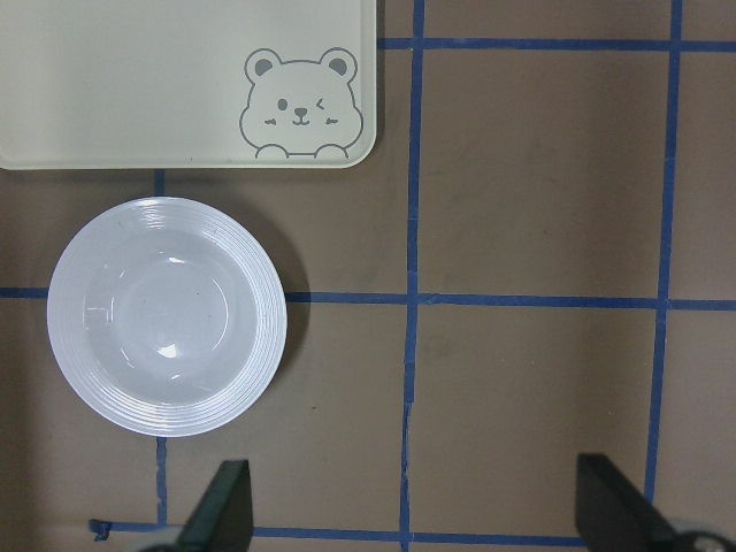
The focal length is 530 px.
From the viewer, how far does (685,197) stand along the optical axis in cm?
50.1

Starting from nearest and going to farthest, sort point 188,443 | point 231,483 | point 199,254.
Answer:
1. point 231,483
2. point 199,254
3. point 188,443

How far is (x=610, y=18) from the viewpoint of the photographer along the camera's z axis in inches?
19.29

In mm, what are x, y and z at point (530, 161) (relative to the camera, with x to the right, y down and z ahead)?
(150, -108, 503)

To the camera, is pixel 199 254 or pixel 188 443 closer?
pixel 199 254

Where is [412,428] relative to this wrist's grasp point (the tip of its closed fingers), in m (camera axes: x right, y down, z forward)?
(0.029, 0.092, 0.365)

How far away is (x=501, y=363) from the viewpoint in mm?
518

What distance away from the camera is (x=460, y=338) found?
1.698 ft

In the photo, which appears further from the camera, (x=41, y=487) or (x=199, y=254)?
(x=41, y=487)

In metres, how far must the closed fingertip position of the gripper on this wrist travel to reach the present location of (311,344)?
0.369

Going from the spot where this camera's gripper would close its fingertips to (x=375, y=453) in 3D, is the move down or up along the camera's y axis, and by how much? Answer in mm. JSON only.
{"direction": "down", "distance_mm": 118}

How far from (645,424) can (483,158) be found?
0.303 m

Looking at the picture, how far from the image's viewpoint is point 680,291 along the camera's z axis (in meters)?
0.508

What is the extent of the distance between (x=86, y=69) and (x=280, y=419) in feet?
1.253

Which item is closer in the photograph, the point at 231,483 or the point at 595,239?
the point at 231,483

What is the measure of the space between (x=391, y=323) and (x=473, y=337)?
0.262 feet

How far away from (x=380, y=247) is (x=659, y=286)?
268 mm

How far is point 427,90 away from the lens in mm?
500

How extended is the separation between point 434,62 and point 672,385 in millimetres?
384

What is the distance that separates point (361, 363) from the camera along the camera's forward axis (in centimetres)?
52.2

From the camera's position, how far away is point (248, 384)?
1.651ft

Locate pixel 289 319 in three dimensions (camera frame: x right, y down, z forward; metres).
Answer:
(-0.079, 0.042, 0.521)

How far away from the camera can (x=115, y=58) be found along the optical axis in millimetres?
502

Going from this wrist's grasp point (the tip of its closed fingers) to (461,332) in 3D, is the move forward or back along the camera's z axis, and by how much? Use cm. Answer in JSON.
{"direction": "forward", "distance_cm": 35.7}

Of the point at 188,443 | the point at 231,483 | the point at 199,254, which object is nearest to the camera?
the point at 231,483

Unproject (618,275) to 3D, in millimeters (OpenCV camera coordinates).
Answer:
(236, -1, 509)

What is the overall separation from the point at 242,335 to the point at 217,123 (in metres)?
0.202
